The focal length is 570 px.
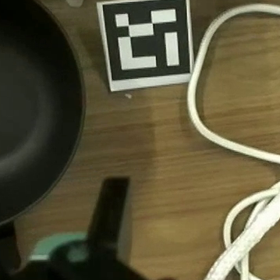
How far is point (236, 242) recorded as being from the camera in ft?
1.45

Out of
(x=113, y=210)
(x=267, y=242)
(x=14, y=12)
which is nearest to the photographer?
(x=113, y=210)

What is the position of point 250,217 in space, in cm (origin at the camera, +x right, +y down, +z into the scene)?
(8.7, 6.1, 45.1)

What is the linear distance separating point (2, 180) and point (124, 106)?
0.11m

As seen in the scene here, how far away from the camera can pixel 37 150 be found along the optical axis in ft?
1.44

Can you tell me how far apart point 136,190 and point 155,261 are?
0.191 ft

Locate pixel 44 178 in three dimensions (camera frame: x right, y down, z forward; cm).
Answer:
(-6.7, 2.7, 40.9)

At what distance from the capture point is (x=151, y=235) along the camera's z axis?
1.494 ft

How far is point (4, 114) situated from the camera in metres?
0.44

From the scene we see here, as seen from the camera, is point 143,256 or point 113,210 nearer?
point 113,210

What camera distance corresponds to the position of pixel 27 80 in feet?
1.44

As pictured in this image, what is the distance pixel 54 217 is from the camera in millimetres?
455

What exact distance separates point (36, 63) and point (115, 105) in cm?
6.7

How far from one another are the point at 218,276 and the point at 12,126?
0.20 metres

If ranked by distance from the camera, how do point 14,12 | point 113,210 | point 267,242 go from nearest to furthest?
1. point 113,210
2. point 14,12
3. point 267,242

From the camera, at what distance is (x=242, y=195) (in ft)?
1.48

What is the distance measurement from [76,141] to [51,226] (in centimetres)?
9.8

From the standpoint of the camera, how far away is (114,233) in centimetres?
12.8

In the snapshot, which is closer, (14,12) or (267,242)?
(14,12)

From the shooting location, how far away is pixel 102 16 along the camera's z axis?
0.42 metres

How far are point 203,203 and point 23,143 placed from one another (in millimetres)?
147

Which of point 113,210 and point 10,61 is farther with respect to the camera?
point 10,61

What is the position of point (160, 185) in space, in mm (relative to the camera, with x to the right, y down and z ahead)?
(16, 36, 452)
